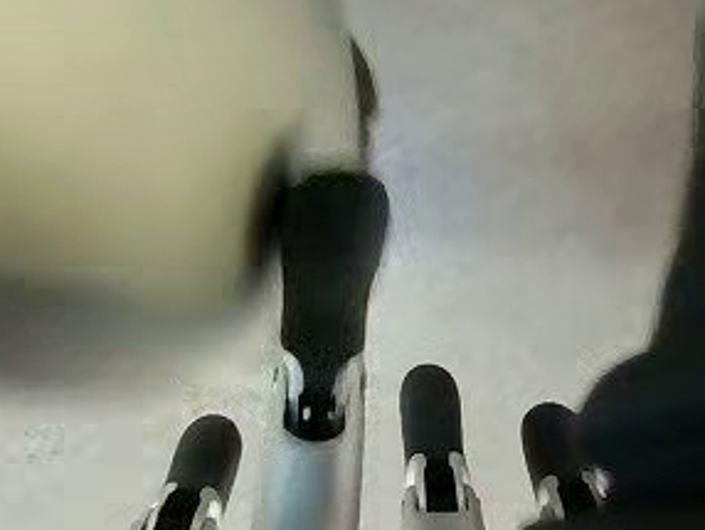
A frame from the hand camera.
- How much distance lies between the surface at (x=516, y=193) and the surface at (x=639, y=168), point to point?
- About 91 mm
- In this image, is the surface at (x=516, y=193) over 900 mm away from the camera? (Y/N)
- N
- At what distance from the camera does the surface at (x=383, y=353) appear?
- About 553 mm
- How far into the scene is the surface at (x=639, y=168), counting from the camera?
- About 545 mm
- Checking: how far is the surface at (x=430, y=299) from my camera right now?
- About 552 mm
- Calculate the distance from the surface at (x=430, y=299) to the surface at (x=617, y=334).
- About 140 mm
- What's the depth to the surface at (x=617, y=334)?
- About 554 mm
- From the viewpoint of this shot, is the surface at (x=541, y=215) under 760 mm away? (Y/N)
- Y
